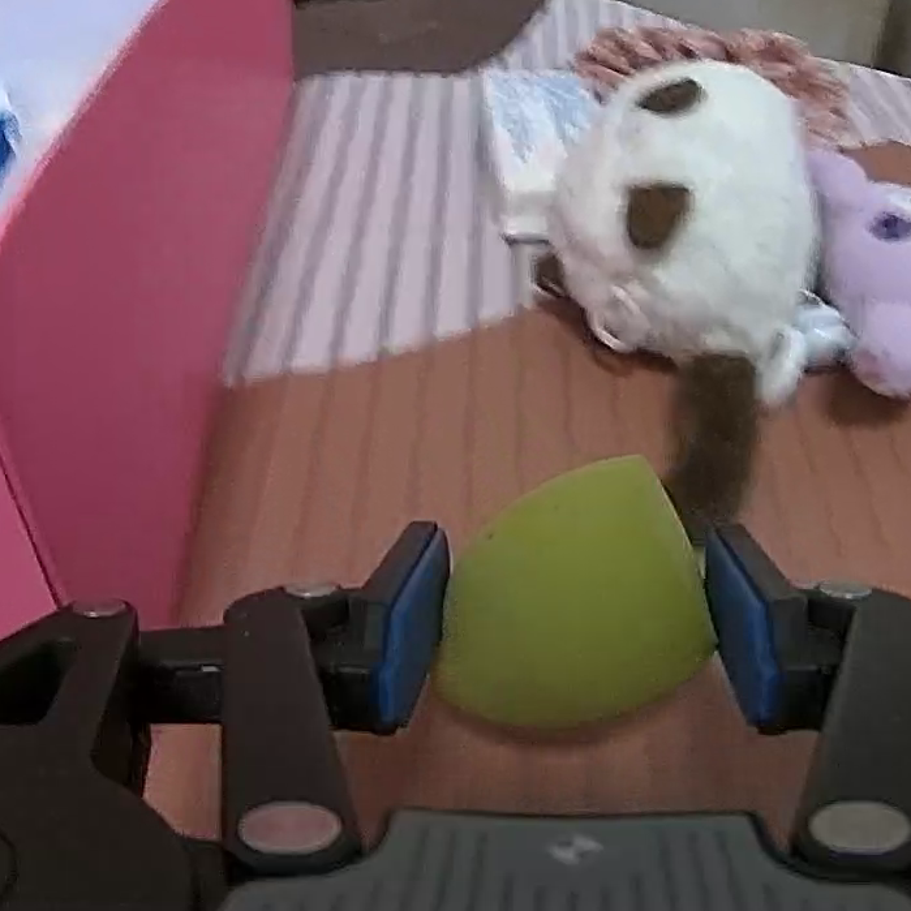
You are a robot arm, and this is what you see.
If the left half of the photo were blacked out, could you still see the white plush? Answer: yes
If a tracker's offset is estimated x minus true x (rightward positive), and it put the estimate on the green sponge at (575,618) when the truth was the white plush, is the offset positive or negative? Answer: negative
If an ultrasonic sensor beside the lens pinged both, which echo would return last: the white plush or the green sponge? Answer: the white plush
